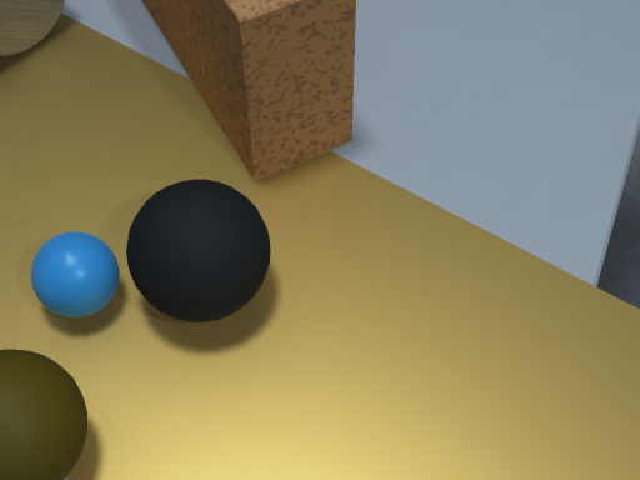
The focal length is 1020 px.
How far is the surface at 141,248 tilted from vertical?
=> approx. 38 deg
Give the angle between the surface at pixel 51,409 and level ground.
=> approx. 48 deg
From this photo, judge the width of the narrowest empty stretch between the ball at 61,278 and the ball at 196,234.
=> approx. 0.3 inches
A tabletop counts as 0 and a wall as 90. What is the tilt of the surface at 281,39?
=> approx. 90 deg
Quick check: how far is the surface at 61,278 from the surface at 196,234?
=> approx. 2.9 inches
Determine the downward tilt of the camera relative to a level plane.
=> approx. 55 deg
